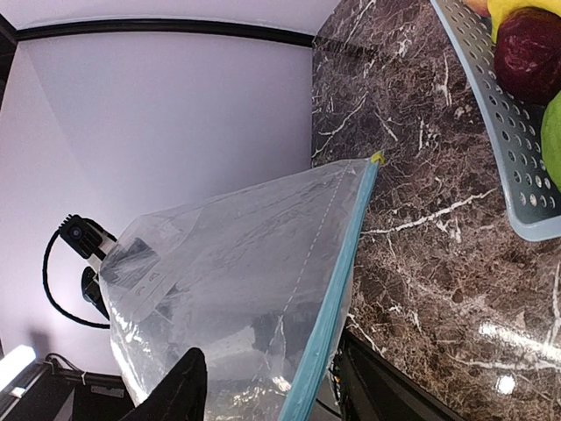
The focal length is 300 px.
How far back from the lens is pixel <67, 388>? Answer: roughly 75.5 cm
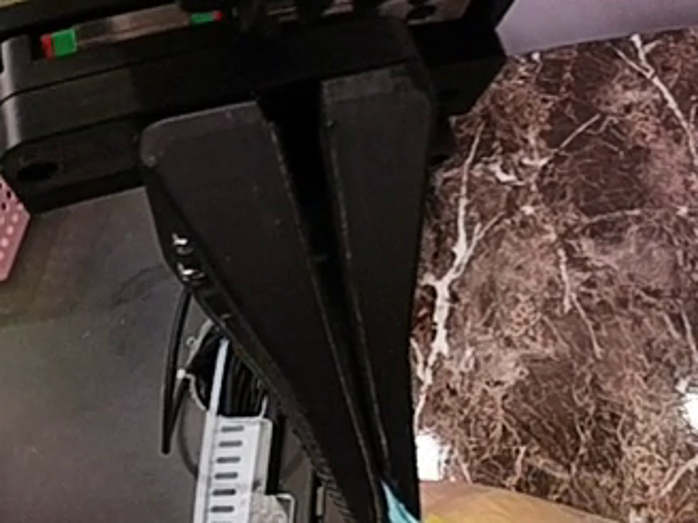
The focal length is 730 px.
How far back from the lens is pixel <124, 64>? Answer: roughly 10.7 cm
